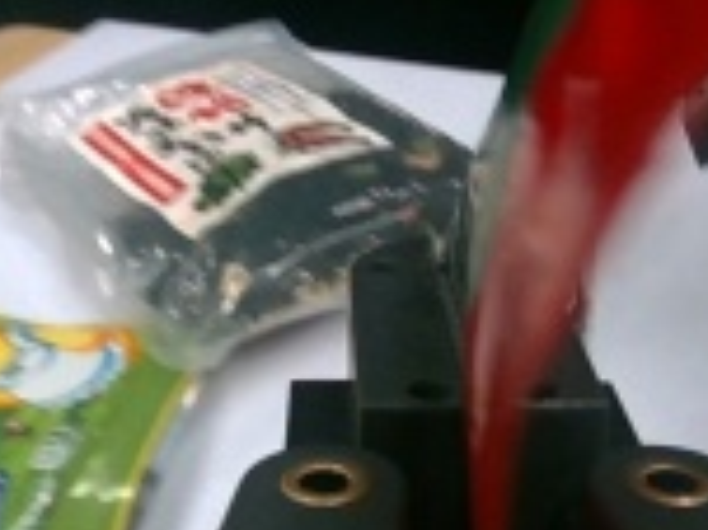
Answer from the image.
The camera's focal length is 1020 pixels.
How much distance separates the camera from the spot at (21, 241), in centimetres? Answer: Approximately 43.6 cm.
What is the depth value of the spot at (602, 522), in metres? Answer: Approximately 0.073 m.
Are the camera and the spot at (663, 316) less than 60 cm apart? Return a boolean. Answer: True
